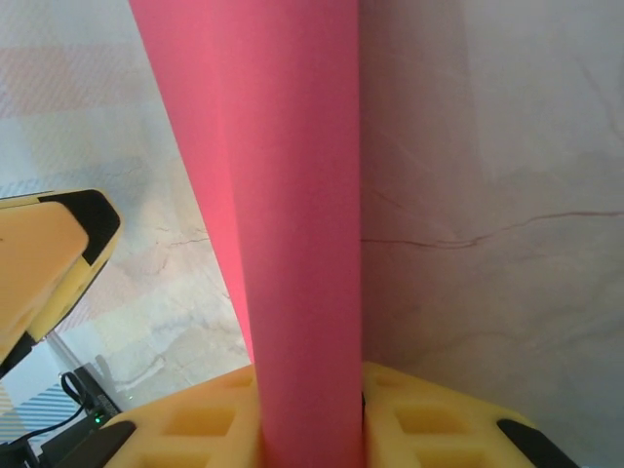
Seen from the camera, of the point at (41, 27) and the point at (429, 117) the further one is the point at (41, 27).
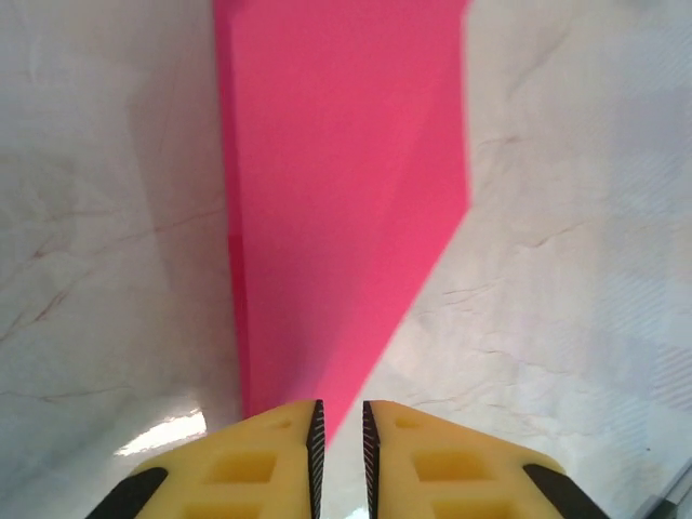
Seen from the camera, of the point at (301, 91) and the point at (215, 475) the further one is the point at (301, 91).
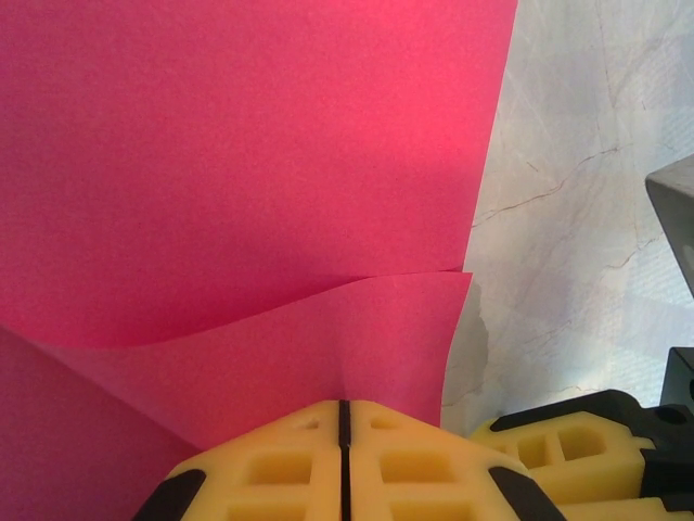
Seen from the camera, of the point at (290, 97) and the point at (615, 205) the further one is the point at (615, 205).
